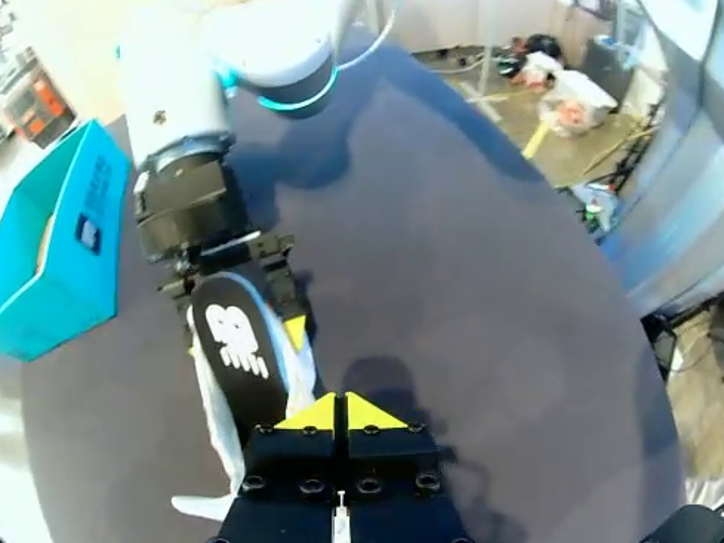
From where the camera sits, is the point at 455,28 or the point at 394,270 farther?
the point at 455,28

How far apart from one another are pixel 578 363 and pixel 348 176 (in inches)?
14.47

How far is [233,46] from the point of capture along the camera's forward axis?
0.665ft

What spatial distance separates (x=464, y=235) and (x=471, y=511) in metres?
0.302

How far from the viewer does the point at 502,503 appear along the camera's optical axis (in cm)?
22.1

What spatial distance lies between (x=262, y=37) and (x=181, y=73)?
0.075 metres

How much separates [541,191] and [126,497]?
685mm

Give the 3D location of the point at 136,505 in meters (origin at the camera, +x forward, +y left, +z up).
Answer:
(0.221, 0.265, -0.284)

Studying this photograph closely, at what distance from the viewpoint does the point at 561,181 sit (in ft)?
4.510

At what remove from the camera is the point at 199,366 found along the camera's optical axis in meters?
0.216

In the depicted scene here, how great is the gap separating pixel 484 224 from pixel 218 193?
298 millimetres

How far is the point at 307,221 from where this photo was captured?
378mm

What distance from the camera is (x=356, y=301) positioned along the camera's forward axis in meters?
0.327

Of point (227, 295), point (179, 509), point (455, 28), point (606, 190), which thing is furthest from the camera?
point (455, 28)

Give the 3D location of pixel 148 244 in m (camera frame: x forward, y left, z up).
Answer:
(0.173, 0.141, 0.018)

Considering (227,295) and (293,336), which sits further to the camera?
(293,336)

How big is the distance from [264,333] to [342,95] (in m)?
0.470

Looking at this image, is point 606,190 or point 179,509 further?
point 606,190

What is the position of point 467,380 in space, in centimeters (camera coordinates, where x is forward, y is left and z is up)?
(28.3, -10.4, -10.7)

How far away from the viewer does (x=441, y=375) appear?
28.7 centimetres

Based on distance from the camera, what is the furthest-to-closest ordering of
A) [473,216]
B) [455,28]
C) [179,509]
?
[455,28] → [473,216] → [179,509]

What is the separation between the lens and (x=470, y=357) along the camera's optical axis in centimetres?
29.3

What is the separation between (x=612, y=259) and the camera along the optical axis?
0.564 m
